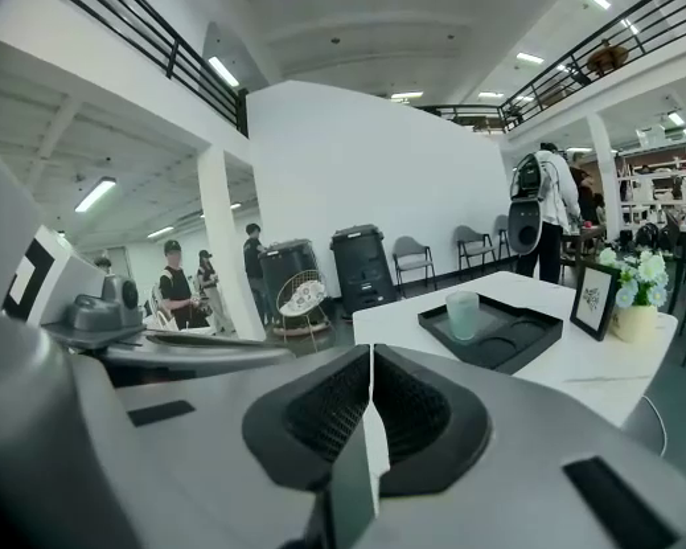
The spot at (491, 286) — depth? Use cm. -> ~64.3 cm
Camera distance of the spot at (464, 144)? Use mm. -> ~2405 mm
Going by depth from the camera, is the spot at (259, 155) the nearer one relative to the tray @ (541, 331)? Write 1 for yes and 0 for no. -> 0
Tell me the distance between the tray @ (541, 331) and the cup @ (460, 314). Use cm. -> ~18.9 cm
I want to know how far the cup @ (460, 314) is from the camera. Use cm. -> ~40.7 cm
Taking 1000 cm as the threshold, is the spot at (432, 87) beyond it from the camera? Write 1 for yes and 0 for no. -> 0
